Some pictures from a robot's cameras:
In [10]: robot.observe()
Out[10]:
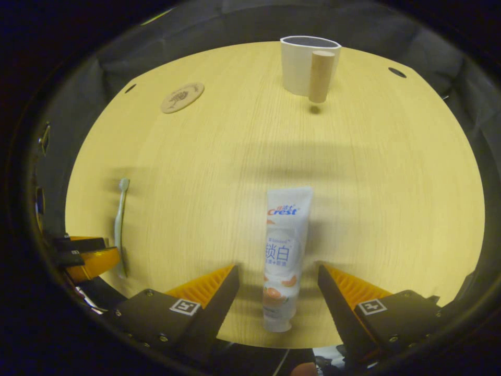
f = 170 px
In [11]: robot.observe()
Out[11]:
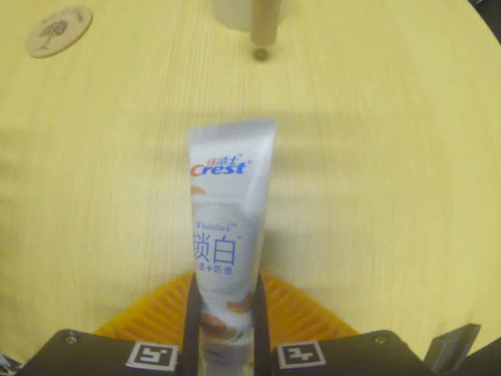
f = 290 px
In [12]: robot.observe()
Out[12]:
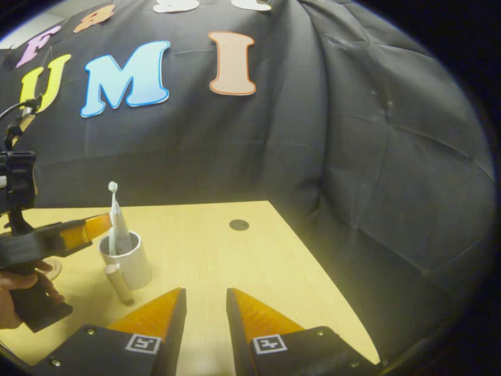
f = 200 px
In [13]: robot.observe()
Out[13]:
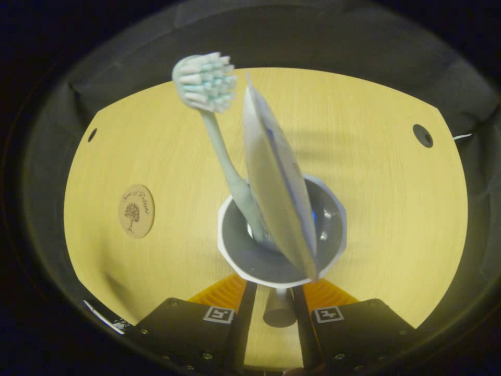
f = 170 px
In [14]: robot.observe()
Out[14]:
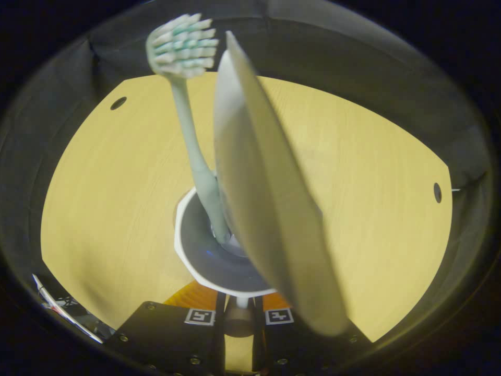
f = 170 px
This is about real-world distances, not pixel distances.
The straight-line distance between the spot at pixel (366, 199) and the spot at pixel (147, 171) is 37 centimeters.
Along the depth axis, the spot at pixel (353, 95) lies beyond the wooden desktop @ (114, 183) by 5 centimeters.
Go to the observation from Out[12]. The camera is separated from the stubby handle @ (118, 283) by 20 centimeters.
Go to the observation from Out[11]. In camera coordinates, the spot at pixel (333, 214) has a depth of 21 centimeters.
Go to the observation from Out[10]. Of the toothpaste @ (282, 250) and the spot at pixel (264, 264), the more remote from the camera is the spot at pixel (264, 264).
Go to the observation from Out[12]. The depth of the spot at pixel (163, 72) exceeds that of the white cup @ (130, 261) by 24 centimeters.
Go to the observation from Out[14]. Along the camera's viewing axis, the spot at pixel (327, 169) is 25 centimeters out.
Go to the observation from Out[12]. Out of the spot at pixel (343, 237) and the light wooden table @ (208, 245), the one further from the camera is the spot at pixel (343, 237).
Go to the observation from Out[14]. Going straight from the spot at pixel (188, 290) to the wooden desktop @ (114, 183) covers 27 centimeters.
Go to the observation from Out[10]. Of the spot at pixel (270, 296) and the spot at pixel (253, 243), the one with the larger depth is the spot at pixel (253, 243).
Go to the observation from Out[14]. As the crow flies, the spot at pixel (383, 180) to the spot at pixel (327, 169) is 13 centimeters.
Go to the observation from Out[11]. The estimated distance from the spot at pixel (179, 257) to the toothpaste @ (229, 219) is 10 centimeters.
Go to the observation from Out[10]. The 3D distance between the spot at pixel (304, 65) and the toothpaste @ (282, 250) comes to 25 centimeters.
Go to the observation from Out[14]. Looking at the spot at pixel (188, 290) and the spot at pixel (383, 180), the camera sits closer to the spot at pixel (188, 290).
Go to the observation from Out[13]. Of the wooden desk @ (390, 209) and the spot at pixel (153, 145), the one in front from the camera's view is the wooden desk @ (390, 209).
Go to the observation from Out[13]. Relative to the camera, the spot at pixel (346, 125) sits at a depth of 21 centimeters.
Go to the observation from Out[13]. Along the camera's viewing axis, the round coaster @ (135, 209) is 23 centimeters out.
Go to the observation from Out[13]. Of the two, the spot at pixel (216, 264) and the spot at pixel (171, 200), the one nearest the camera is the spot at pixel (216, 264).
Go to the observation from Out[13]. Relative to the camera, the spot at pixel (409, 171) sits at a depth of 17 centimeters.
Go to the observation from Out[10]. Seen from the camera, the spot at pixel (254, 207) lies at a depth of 18 centimeters.
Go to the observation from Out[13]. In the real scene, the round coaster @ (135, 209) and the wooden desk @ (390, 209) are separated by 39 centimeters, point to point.
